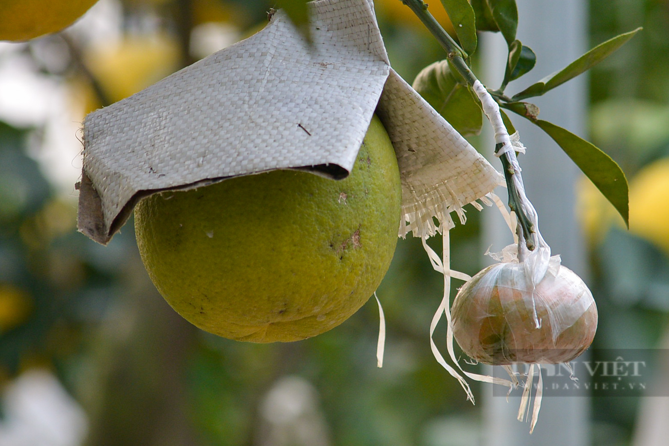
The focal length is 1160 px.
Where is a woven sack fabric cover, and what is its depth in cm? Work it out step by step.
Pixel: (277, 122)
Edges: (85, 139), (440, 115)
Size in pixels = √((440 - 85)² + (139 - 115)²) = 356 px
Physical size ≈ 17.9 cm
Distance from the camera = focal length · physical size / size in pixels = 1160 · 17.9 / 356 = 58.3 cm
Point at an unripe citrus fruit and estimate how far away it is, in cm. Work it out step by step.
Pixel: (276, 245)
Edges: (149, 275), (398, 215)
Size in pixels = √((398 - 149)² + (275 - 215)²) = 256 px
Physical size ≈ 12.7 cm
Distance from the camera = focal length · physical size / size in pixels = 1160 · 12.7 / 256 = 57.5 cm
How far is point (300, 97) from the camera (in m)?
0.57
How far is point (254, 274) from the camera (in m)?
0.56
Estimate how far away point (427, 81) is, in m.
0.68
